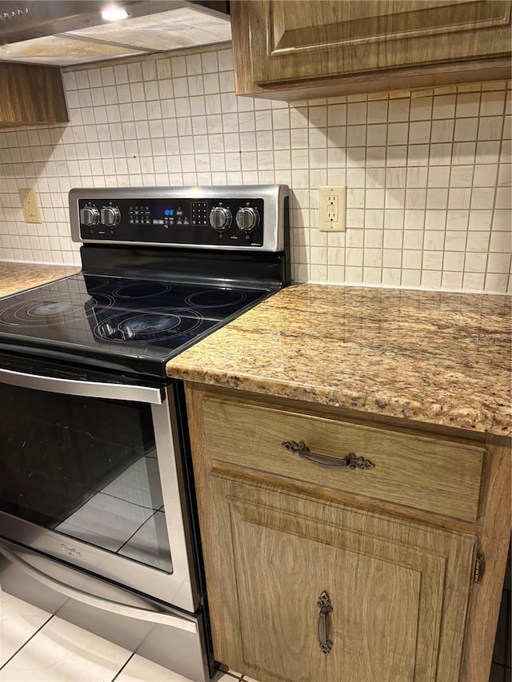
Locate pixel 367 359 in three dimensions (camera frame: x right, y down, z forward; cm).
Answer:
(20, 3, 97)

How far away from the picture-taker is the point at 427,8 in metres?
0.90

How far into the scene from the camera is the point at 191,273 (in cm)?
159

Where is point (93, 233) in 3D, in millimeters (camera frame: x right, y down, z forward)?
(-520, -345, 1689)

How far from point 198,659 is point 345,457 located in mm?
745

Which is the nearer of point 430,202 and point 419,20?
point 419,20

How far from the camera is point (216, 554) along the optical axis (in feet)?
3.84

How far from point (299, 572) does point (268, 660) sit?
0.97ft

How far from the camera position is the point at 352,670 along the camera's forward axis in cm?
110

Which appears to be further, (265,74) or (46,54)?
(46,54)

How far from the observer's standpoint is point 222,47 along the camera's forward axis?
1402 mm

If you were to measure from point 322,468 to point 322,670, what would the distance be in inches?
20.1

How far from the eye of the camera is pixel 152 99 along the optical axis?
1.54 meters

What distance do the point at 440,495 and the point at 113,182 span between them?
1373 millimetres

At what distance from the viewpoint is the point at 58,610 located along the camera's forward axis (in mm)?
1559

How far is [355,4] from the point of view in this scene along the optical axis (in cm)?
95

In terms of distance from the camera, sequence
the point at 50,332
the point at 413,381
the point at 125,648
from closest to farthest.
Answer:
the point at 413,381 → the point at 50,332 → the point at 125,648

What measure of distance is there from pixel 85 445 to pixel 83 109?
1073mm

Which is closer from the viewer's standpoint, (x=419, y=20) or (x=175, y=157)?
(x=419, y=20)

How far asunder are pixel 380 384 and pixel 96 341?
0.61 m

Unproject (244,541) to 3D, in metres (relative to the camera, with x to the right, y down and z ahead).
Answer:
(-0.02, 0.42, 1.11)

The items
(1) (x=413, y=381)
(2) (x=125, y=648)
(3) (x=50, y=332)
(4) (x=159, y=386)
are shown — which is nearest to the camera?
(1) (x=413, y=381)

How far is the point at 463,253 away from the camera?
131cm
